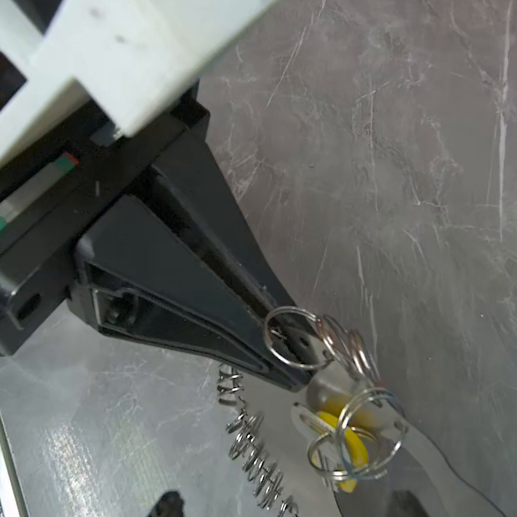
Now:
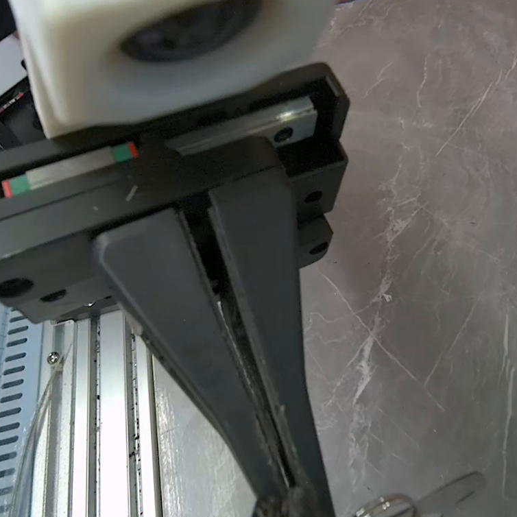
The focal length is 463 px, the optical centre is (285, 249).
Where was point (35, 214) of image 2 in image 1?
moved
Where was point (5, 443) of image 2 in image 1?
out of view
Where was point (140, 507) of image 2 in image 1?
out of view
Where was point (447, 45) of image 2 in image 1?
out of view
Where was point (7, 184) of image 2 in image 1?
moved
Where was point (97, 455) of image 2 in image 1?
out of view
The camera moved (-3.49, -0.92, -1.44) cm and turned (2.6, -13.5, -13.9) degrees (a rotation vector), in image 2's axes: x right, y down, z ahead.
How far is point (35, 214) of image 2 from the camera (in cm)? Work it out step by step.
Same point in image 1: it moved, so can't triangulate
Depth ≈ 10.1 cm
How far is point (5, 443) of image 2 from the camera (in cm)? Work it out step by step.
Same point in image 1: out of view, so can't triangulate
Depth ≈ 35.2 cm
